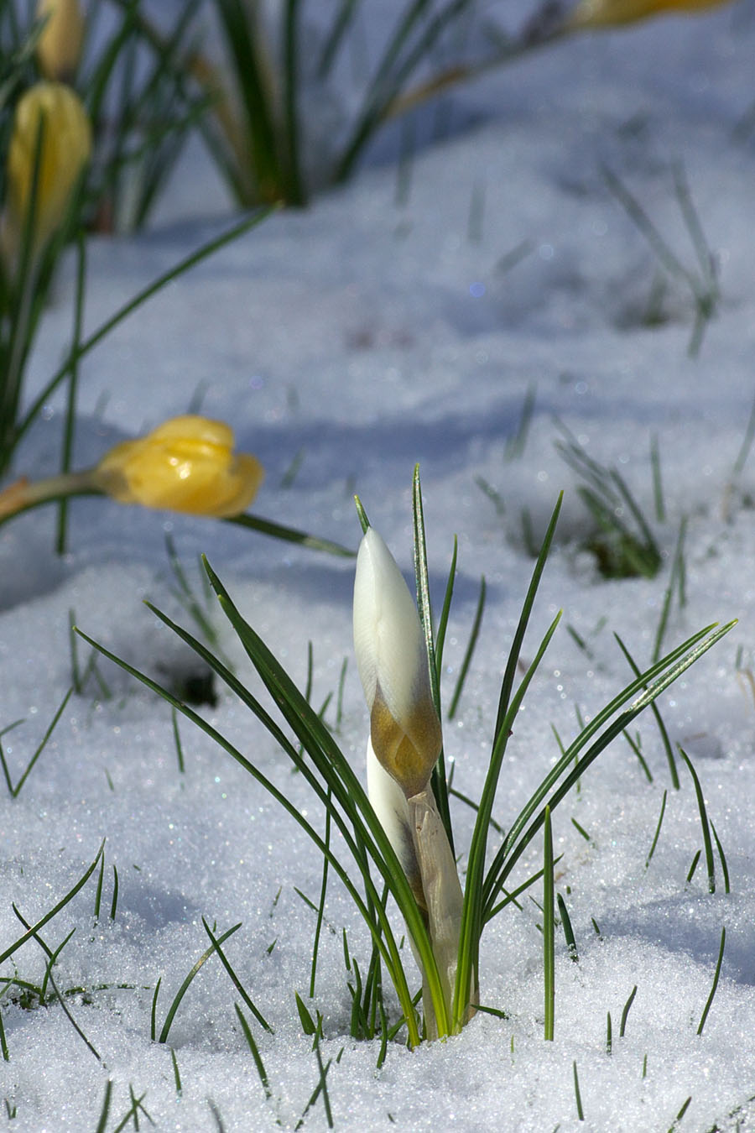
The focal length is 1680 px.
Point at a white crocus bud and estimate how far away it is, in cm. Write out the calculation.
Position in the image: (404, 754)
Edges: (368, 531), (436, 1035)
Size in the image = sqrt((436 - 368)^2 + (1035 - 531)^2) = 509 px
Physical size ≈ 7.7 cm
Depth = focal length * physical size / size in the image = 1680 * 7.7 / 509 = 25.4 cm
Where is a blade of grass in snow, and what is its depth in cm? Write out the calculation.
Position in the image: (490, 790)
Edges: (454, 1021), (558, 500)
Size in the image = sqrt((558 - 454)^2 + (1021 - 500)^2) = 531 px
Physical size ≈ 8.4 cm
Depth = focal length * physical size / size in the image = 1680 * 8.4 / 531 = 26.6 cm
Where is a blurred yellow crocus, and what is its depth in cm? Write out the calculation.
Position in the image: (181, 469)
Edges: (97, 467), (262, 473)
Size in the image = sqrt((262 - 97)^2 + (473 - 467)^2) = 165 px
Physical size ≈ 3.6 cm
Depth = focal length * physical size / size in the image = 1680 * 3.6 / 165 = 36.7 cm
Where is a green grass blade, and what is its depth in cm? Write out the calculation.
Position in the image: (341, 791)
Edges: (205, 563), (443, 1019)
Size in the image = sqrt((443 - 205)^2 + (1019 - 563)^2) = 514 px
Physical size ≈ 8.0 cm
Depth = focal length * physical size / size in the image = 1680 * 8.0 / 514 = 26.1 cm
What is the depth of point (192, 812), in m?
0.337
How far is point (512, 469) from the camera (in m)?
0.486
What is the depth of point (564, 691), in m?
0.373
